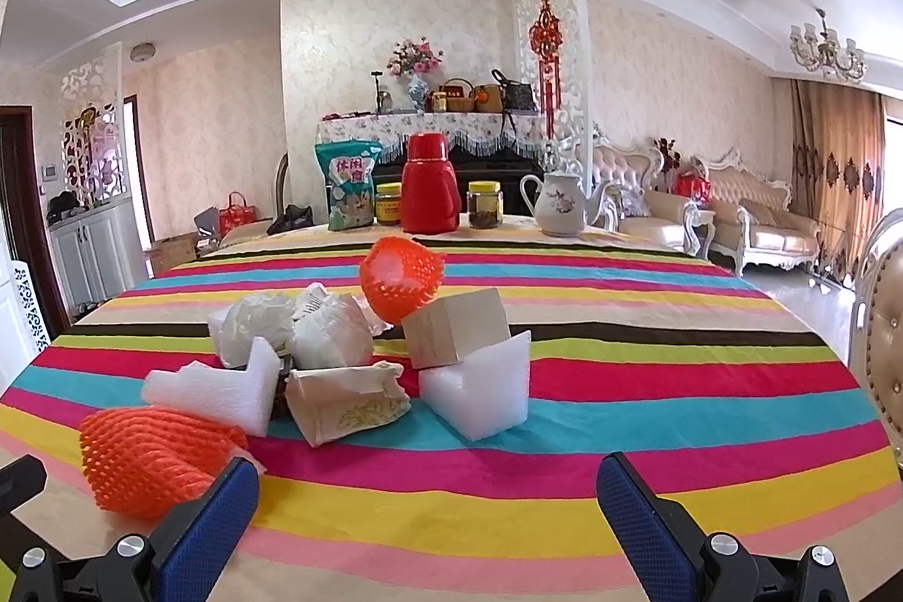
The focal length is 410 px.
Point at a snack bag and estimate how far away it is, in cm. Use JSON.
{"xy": [348, 164], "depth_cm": 92.3}
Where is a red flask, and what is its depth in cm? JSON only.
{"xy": [431, 203], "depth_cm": 86.9}
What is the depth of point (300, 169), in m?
2.61
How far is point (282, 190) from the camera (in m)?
2.80
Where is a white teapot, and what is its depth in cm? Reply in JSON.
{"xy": [562, 209], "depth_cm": 81.6}
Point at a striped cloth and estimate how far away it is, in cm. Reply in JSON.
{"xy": [420, 596], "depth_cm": 18.1}
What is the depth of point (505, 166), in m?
2.58
